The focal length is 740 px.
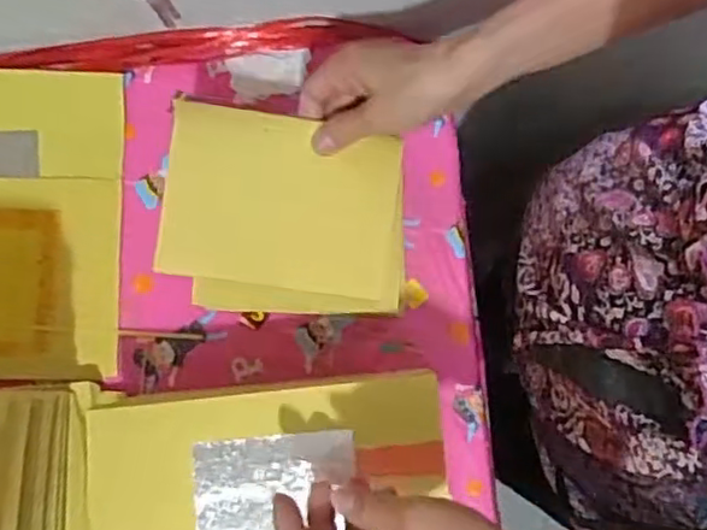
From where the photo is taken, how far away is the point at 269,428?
1.634 feet

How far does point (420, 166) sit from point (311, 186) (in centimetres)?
13.0

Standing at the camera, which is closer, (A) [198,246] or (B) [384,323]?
(A) [198,246]

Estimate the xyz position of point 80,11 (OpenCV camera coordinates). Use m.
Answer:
(-0.210, -0.195, 0.581)

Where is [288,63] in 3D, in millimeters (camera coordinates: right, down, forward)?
(-53, -166, 615)

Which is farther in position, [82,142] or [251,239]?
[82,142]

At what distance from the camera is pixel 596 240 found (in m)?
0.45

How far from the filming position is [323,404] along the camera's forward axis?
0.49 metres

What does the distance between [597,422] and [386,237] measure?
187mm

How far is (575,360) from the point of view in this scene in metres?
0.44

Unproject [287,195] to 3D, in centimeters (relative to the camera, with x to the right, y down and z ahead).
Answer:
(-4.6, -4.8, 51.6)

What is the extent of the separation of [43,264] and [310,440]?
0.911 ft

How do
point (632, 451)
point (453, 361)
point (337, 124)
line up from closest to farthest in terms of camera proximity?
point (632, 451), point (337, 124), point (453, 361)

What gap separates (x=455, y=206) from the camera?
0.61 metres

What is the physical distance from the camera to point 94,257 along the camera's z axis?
0.61m

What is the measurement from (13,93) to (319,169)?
28.4cm

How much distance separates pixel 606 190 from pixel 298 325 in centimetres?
26.4

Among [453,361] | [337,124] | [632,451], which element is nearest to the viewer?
[632,451]

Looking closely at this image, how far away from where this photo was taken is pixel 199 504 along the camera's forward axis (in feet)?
1.60

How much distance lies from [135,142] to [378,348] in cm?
26.3

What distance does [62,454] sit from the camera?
550 millimetres

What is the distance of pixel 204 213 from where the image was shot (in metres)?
0.51

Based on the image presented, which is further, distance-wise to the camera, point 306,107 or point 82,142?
point 82,142
